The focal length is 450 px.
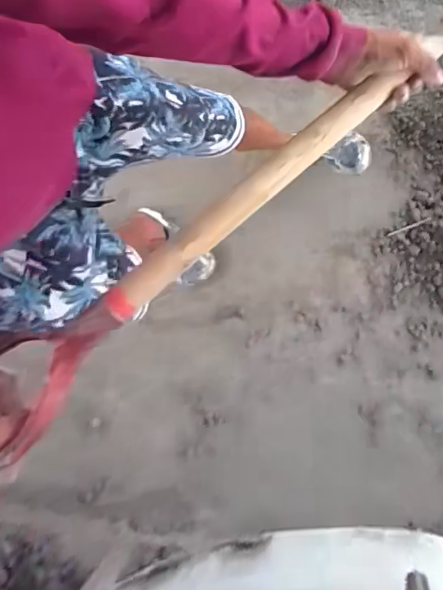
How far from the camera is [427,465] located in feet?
3.97

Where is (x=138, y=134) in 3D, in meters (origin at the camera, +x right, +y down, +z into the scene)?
(-0.109, -0.215, 0.584)

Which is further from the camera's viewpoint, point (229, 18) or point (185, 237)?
point (185, 237)

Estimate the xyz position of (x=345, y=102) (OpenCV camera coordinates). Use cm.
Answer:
(12.7, -20.1, 42.5)

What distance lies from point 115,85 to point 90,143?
0.08 meters

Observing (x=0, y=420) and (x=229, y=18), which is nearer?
(x=229, y=18)

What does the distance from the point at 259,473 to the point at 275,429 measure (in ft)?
0.32

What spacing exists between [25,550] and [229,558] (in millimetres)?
849

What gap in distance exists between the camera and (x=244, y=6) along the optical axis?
0.32 meters

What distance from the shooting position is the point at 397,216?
3.832 feet

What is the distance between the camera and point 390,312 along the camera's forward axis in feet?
3.98

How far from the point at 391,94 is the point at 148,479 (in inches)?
47.10

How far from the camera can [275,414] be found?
1.29m

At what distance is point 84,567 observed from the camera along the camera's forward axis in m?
1.36

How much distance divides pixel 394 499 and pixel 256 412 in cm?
37.1

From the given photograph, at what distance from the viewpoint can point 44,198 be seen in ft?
1.40

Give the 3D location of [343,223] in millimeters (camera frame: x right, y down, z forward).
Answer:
(338, -206, 1219)

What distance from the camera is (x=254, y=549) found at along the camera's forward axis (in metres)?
0.73

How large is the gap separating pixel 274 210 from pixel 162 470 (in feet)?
2.28

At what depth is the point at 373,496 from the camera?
3.877 ft
